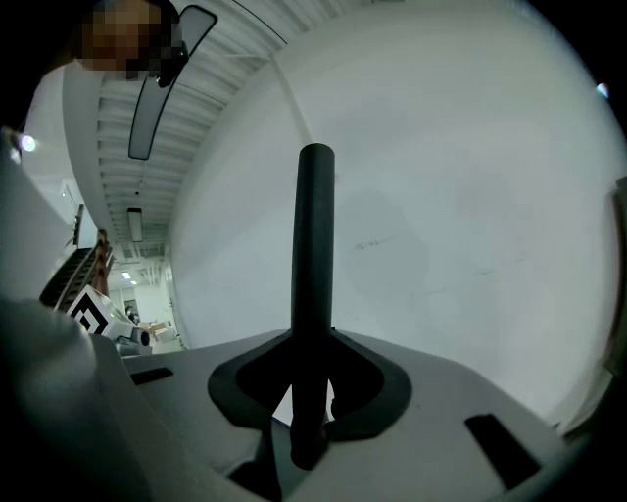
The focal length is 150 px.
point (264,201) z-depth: 566 mm
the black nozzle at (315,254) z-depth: 80 mm
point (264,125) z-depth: 561 mm
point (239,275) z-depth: 690 mm
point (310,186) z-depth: 83 mm
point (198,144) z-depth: 1103 mm
